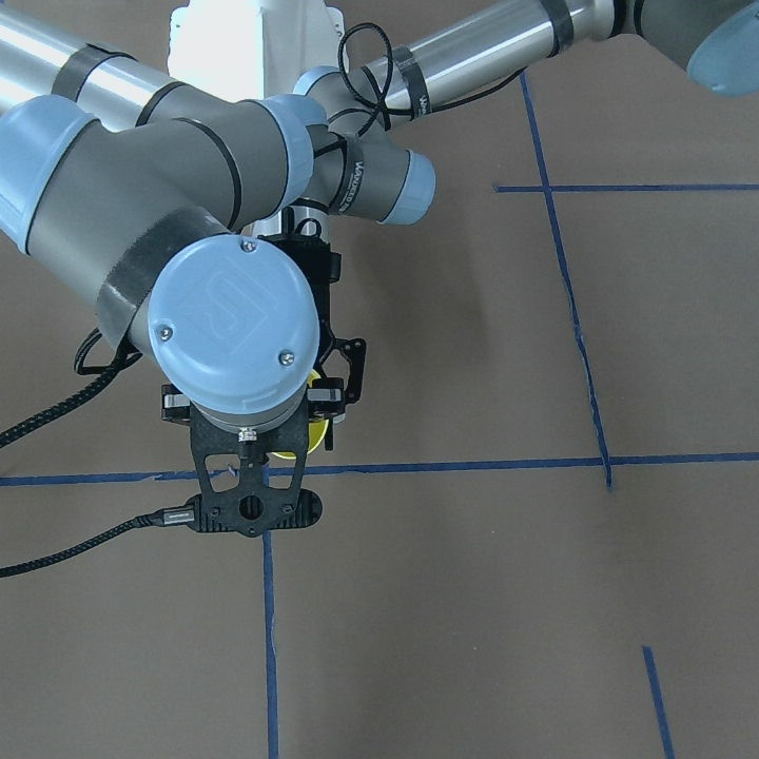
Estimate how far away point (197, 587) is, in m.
0.780
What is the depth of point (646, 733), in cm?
73.5
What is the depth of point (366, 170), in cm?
70.4
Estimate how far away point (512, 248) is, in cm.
97.5
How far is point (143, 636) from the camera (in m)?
0.758
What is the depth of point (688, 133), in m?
1.074
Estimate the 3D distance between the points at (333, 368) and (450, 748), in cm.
43.3
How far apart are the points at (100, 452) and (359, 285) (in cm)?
38.4
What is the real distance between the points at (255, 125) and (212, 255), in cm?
16.8
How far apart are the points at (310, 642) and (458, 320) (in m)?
0.430
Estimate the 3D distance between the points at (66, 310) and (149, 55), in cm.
44.0
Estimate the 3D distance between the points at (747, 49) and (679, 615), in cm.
57.4
